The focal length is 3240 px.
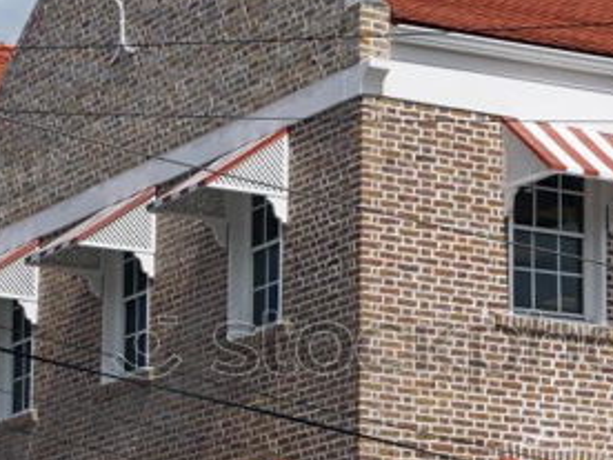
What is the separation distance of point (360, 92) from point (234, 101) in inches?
101

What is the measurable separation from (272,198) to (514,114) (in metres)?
2.49

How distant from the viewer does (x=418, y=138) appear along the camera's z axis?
30865 mm

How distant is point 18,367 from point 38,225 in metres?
1.73

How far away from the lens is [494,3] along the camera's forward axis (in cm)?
3253

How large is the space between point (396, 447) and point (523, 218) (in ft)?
9.65

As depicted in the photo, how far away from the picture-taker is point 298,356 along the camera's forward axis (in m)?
31.1

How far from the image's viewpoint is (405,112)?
101 feet

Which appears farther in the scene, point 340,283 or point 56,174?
point 56,174

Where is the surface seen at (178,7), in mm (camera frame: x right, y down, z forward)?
(-1346, -2345, 34420)

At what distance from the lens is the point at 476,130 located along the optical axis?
102ft

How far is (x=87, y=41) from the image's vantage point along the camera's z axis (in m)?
36.1

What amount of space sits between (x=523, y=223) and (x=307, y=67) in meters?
2.58

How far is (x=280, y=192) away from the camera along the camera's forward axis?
31482 mm

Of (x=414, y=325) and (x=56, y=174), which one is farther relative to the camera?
(x=56, y=174)

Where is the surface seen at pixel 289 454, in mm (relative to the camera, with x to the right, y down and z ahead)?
(-161, 2143, 30930)

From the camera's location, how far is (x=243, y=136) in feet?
107

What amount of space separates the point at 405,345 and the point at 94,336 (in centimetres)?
559

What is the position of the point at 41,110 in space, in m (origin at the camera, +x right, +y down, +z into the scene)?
(-3.00, -1.35, 36.86)

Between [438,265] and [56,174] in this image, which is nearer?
[438,265]

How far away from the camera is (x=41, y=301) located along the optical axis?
36.3 m
